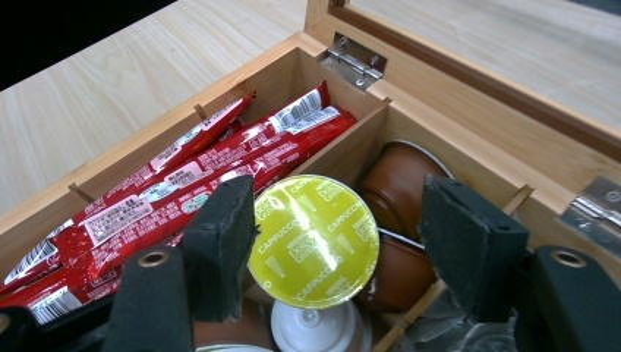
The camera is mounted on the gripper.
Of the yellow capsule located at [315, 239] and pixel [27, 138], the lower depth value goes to the yellow capsule located at [315, 239].
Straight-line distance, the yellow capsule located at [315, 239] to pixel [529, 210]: 8.2 centimeters.
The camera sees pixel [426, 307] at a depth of 10.3 centimeters.
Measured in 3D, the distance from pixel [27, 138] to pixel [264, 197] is 28.6 centimeters.
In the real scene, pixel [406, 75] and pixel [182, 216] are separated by 12.0 centimeters, point to point.
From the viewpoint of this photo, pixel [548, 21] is 28.4 centimeters away.
